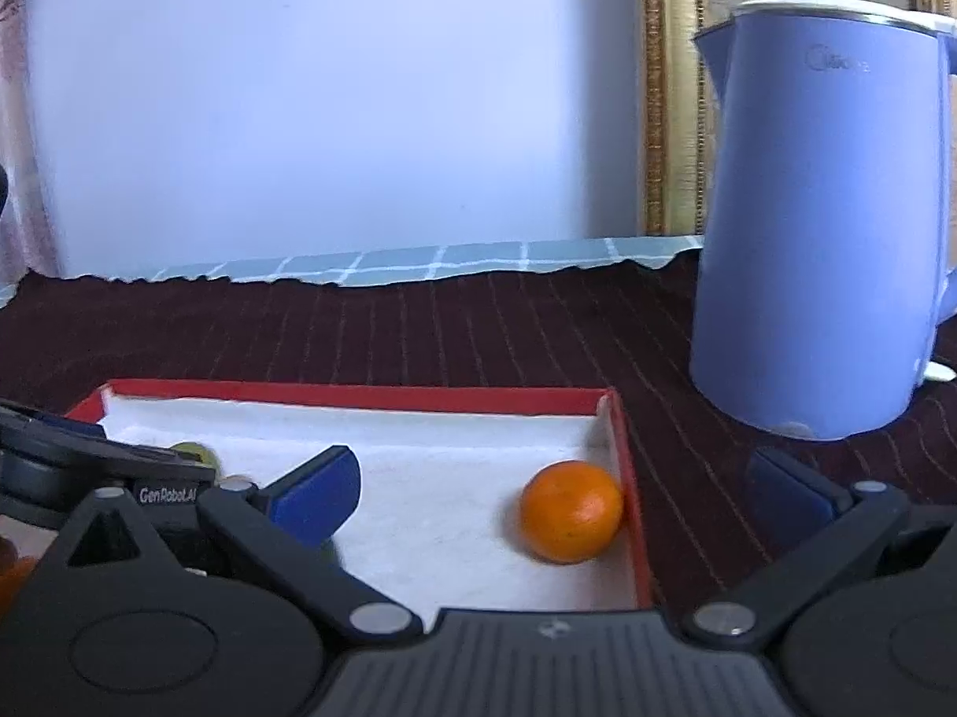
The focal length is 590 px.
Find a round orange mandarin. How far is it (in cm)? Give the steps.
Location: (570, 510)
Opposite edges: (515, 512), (626, 512)
Span in the image = 626 − 515 = 111 px
True span ≈ 4.3 cm
Distance = focal length × true span / span in the image = 590 × 4.3 / 111 = 22.9 cm
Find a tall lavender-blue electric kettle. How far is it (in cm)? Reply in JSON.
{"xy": [824, 225], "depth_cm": 26.2}
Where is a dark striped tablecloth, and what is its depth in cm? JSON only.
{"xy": [493, 329], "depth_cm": 42.5}
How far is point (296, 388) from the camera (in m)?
0.290
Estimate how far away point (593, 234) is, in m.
0.838
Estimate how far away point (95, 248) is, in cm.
90.9
